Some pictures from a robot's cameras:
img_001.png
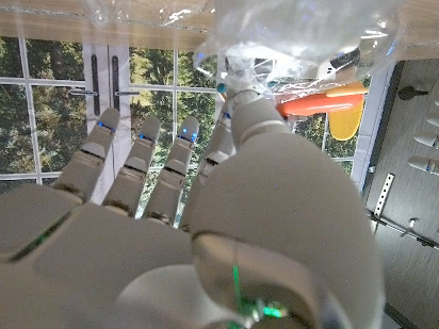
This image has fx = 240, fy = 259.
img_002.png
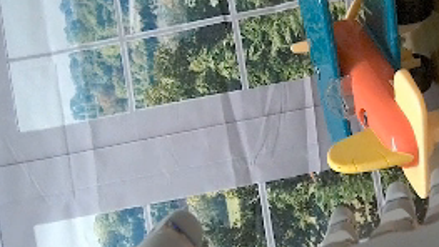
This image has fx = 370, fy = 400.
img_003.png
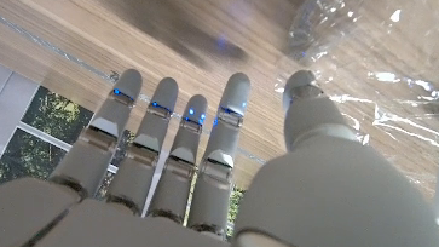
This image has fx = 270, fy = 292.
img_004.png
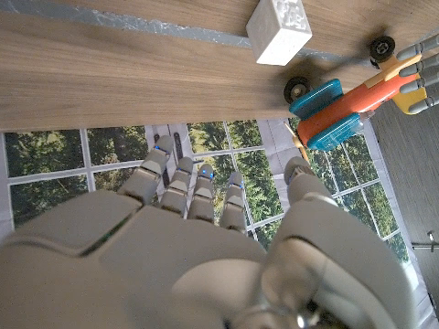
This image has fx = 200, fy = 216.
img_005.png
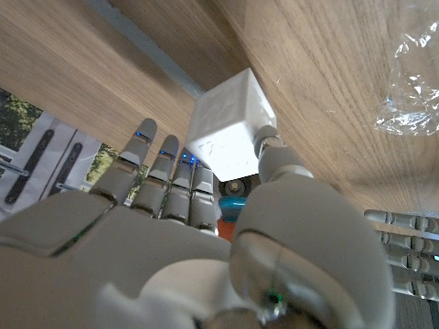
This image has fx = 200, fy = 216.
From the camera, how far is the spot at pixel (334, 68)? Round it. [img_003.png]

Around 0.15 metres.

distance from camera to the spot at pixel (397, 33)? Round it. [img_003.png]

Around 0.12 metres.

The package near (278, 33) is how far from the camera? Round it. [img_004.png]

Around 0.24 metres.

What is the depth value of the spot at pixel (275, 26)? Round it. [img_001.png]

Around 0.10 metres.

